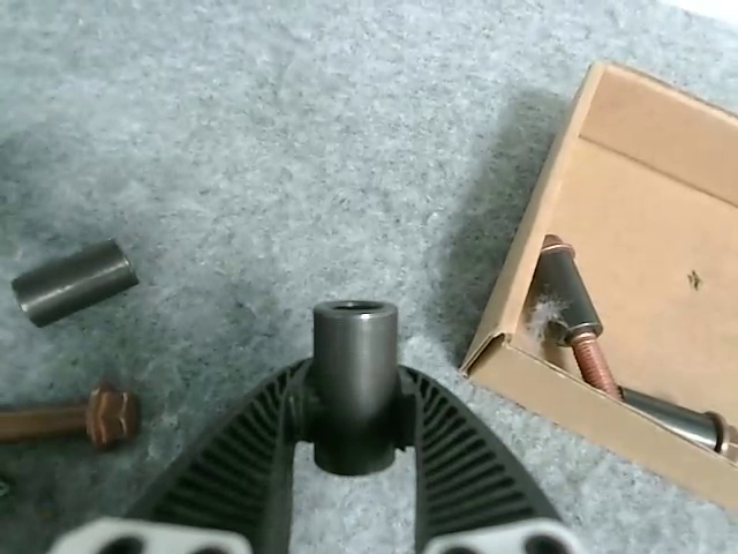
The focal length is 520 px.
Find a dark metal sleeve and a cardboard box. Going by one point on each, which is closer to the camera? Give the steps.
Dark metal sleeve: pixel (58, 289), depth ≈ 16.5 cm
Cardboard box: pixel (637, 187), depth ≈ 25.0 cm
Depths: 16.5 < 25.0
Closer: dark metal sleeve
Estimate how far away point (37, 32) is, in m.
0.233
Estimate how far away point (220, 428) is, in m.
0.096
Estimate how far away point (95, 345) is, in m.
0.170
